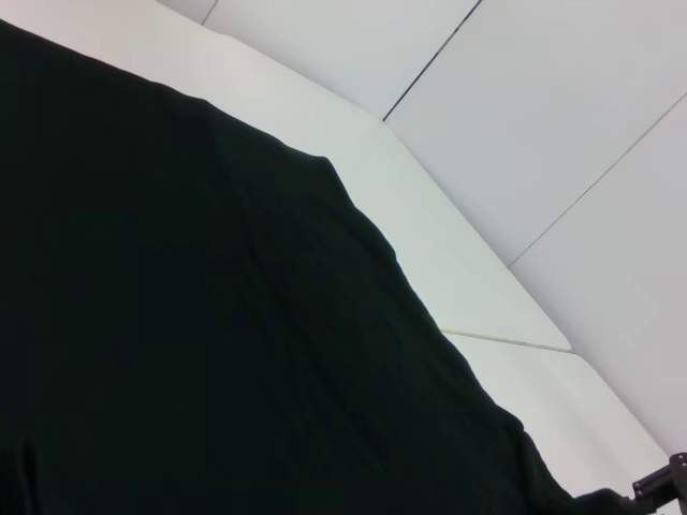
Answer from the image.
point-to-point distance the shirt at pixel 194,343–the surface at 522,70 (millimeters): 899
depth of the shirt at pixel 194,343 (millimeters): 408
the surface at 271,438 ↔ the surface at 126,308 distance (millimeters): 116
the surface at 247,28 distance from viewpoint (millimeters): 1043
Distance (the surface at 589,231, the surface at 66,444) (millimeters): 894
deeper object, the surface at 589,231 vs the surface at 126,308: surface at 589,231
